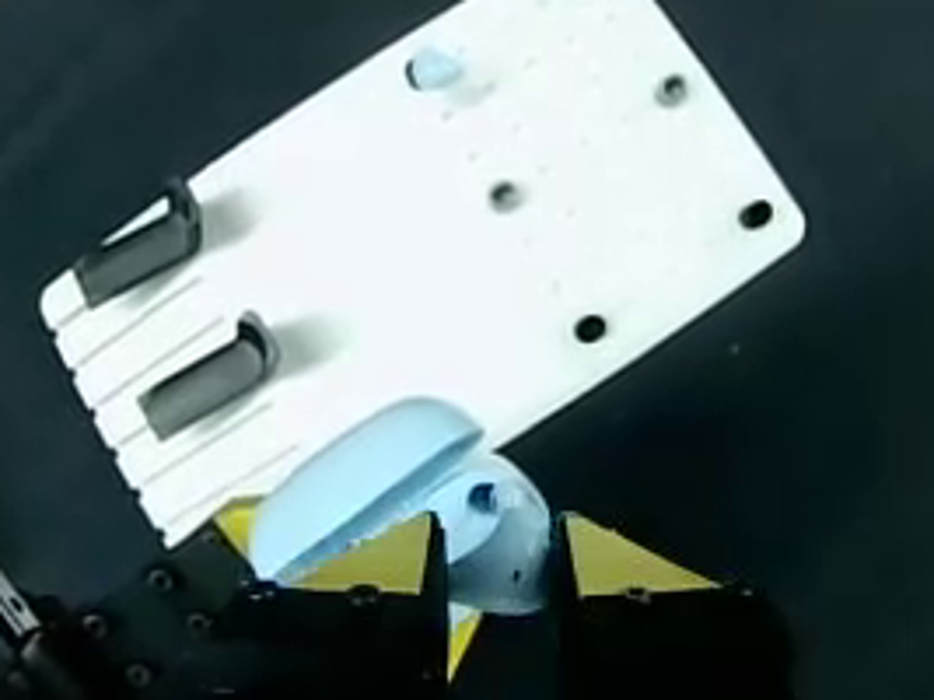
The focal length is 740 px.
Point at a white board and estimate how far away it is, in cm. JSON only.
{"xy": [428, 239], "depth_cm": 28.7}
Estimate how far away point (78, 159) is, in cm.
30.3
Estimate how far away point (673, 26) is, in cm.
30.3
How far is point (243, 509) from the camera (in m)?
0.134
